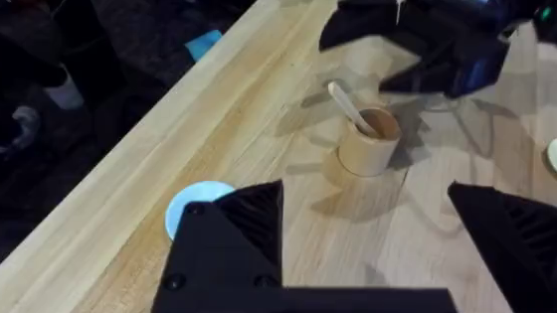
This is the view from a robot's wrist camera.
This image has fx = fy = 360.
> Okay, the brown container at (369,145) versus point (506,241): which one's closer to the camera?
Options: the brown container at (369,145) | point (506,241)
point (506,241)
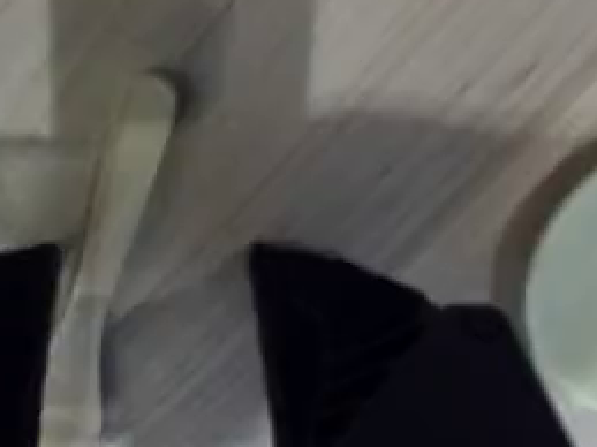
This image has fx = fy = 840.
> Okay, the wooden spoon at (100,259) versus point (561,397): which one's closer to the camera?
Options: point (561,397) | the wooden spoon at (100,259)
the wooden spoon at (100,259)
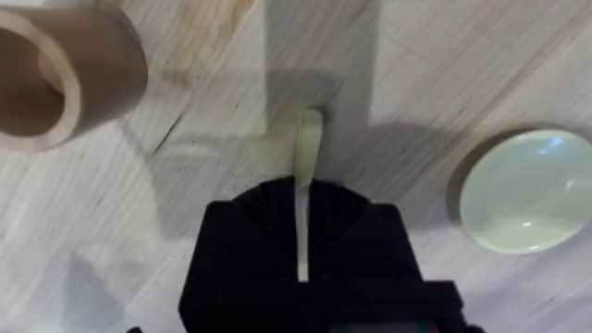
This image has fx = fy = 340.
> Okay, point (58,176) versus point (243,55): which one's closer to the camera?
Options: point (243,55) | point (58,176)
point (243,55)
